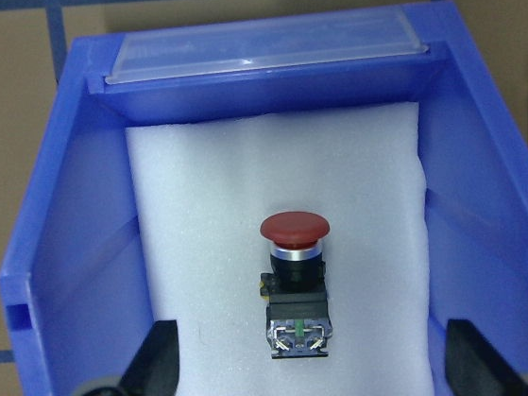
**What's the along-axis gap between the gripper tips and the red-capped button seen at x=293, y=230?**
Estimated 3 inches.

